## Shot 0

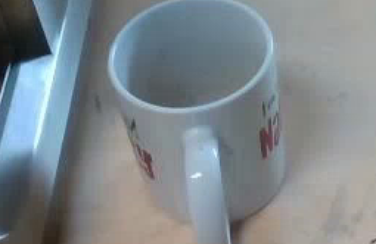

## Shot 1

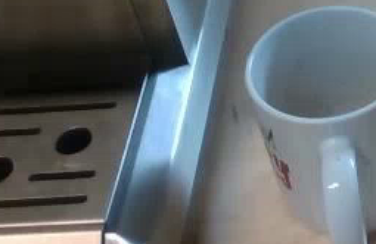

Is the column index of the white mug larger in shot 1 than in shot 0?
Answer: yes
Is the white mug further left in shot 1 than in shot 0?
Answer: no
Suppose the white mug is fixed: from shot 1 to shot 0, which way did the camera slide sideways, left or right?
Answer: right
